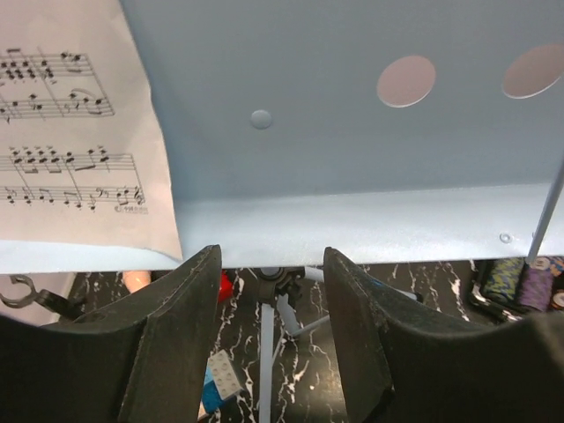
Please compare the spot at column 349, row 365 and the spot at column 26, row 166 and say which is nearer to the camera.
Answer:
the spot at column 349, row 365
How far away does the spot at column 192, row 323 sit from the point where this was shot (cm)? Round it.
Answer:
10 cm
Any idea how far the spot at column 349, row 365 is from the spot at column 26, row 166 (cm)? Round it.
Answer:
15 cm
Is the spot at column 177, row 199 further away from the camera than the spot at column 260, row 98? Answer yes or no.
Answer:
yes
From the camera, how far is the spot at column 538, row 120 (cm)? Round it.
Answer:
13 cm
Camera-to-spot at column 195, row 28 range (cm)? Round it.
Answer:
11 cm
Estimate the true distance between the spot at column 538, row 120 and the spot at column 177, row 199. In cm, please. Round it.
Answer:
16 cm
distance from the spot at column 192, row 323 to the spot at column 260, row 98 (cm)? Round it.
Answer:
8 cm
